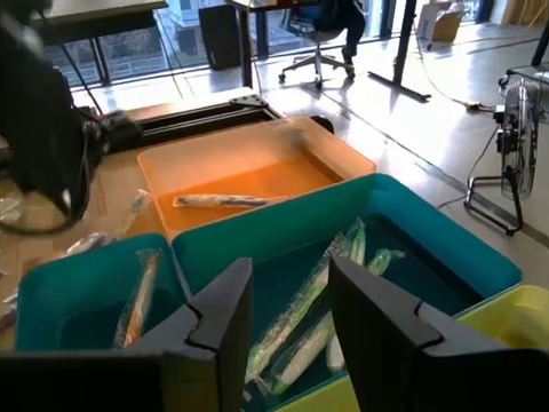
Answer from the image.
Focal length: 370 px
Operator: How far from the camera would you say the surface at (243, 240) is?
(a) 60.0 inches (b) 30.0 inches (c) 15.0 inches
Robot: (c)
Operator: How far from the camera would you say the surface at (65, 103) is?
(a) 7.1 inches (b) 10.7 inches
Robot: (b)
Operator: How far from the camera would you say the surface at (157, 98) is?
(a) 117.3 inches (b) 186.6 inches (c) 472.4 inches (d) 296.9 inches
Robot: (a)
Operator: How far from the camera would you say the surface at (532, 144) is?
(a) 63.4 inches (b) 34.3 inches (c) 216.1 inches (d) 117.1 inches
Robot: (a)
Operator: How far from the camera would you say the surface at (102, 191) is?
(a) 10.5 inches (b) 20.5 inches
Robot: (b)
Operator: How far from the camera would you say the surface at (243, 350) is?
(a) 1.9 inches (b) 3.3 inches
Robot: (b)
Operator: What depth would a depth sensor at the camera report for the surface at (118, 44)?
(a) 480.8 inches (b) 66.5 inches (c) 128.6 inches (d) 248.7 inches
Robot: (c)
